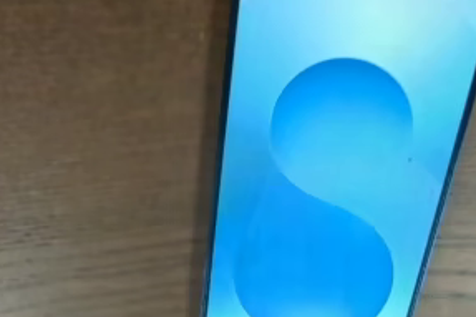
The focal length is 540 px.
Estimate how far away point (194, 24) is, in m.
0.165
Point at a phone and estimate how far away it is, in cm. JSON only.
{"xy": [359, 37], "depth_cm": 15.6}
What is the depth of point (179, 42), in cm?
16.7
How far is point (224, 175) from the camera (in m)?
0.175
